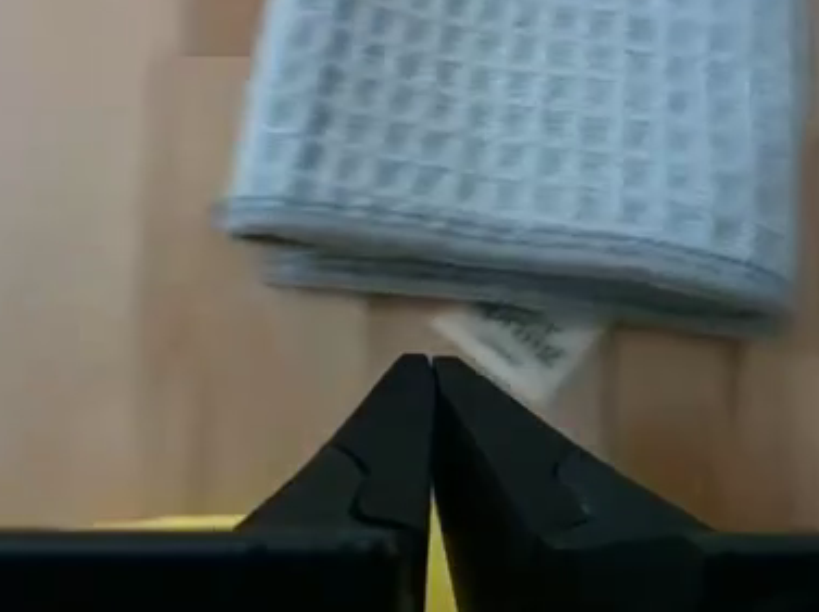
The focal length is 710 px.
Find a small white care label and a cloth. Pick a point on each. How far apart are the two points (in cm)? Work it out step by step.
Small white care label: at (524, 346), depth ≈ 11.8 cm
Cloth: at (518, 146), depth ≈ 12.3 cm
Offset in the image plane ≈ 3.4 cm
Depth offset = 12.3 - 11.8 = 0.5 cm
Straight-line distance = √(offset in the image plane² + depth offset²) = √(3.4² + 0.5²) = 3.4 cm
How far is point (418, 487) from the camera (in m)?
0.065
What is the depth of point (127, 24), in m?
0.132
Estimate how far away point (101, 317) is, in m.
0.124
